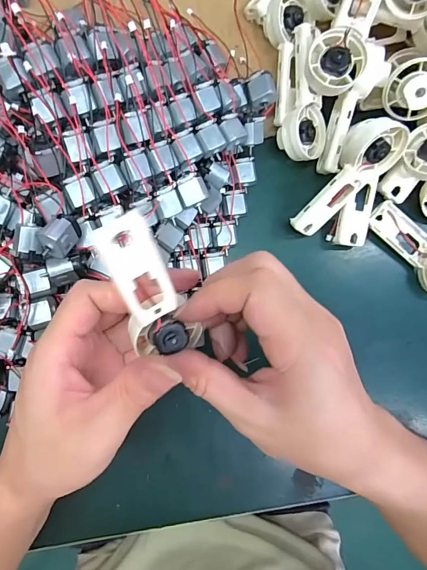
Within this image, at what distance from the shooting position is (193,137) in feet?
0.834

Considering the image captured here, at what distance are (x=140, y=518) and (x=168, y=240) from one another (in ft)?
0.703

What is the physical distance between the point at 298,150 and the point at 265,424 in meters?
0.204

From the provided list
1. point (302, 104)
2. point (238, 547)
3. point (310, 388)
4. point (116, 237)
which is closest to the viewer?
point (116, 237)

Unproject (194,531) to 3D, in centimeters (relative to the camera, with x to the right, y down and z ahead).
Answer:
(-2.2, 24.5, 36.9)

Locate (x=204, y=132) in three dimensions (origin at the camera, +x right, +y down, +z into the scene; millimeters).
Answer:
(-9, -106, 257)

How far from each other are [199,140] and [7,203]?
0.441 feet

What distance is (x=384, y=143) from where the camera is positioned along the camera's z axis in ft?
0.881

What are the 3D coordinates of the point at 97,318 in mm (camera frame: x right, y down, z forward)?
(-63, 18, 191)

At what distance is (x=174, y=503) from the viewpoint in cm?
29.0

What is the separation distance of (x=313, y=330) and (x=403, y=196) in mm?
193

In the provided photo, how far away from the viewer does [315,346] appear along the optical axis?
0.171 m

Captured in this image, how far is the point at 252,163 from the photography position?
0.297 meters

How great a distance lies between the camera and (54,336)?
17.9 cm

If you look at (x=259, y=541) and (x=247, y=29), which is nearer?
(x=247, y=29)

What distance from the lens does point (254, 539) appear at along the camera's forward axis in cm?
37.5

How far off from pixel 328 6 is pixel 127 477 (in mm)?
385

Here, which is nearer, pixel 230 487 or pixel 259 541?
pixel 230 487

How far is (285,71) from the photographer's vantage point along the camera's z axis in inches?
11.32

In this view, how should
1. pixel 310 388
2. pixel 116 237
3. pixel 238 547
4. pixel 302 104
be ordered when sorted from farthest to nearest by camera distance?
1. pixel 238 547
2. pixel 302 104
3. pixel 310 388
4. pixel 116 237

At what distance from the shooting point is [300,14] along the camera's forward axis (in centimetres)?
28.2

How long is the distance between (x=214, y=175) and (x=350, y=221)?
0.373 ft

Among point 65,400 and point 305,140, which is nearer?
point 65,400
